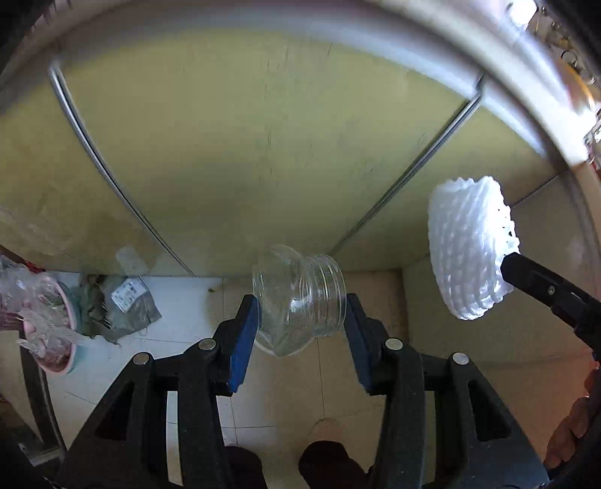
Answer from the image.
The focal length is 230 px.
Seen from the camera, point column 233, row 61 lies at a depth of 11.8 cm.
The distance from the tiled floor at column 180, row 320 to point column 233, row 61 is 68.6 cm.
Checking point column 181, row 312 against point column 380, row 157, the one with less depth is point column 380, row 157.
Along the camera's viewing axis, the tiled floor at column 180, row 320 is 60.7 cm out.
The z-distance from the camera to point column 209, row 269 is 58.5 cm.
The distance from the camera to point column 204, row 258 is 50.7 cm.
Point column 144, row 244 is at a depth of 39.0 cm.
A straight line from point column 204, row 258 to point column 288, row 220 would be 25.2 cm long.
